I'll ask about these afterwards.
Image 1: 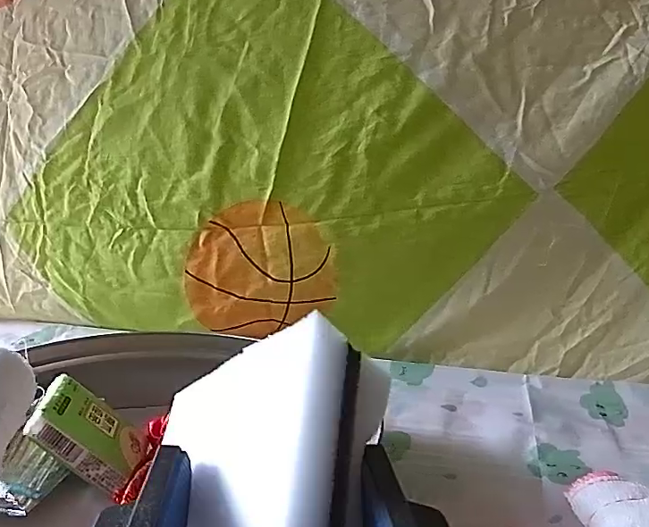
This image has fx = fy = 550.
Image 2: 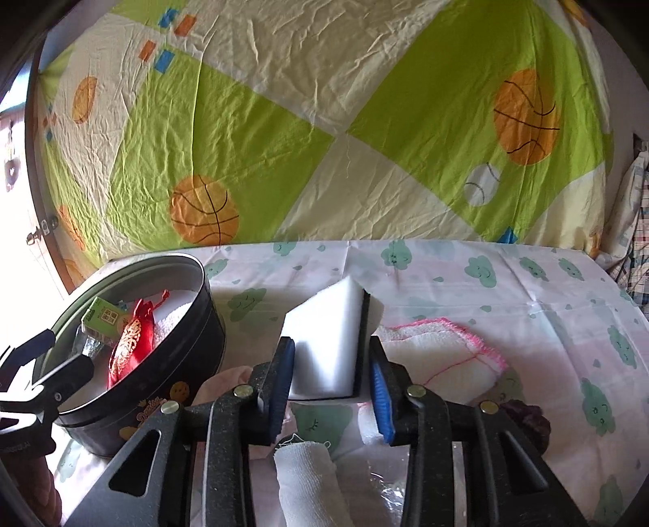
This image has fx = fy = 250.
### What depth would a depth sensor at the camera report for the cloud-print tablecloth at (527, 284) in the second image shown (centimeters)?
The estimated depth of the cloud-print tablecloth at (527, 284) in the second image shown from the camera is 24.7 centimeters.

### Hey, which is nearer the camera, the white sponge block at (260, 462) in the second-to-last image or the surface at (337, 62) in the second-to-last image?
Of the white sponge block at (260, 462) in the second-to-last image and the surface at (337, 62) in the second-to-last image, the camera is closer to the white sponge block at (260, 462) in the second-to-last image.

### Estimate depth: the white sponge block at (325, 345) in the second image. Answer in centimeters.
The white sponge block at (325, 345) in the second image sits 10.6 centimeters from the camera.

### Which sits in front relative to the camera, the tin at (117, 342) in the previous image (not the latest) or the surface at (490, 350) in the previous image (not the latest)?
Checking the tin at (117, 342) in the previous image (not the latest) against the surface at (490, 350) in the previous image (not the latest), the one with less depth is the tin at (117, 342) in the previous image (not the latest).

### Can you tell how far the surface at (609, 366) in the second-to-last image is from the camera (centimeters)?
The surface at (609, 366) in the second-to-last image has a depth from the camera of 46.0 centimeters.

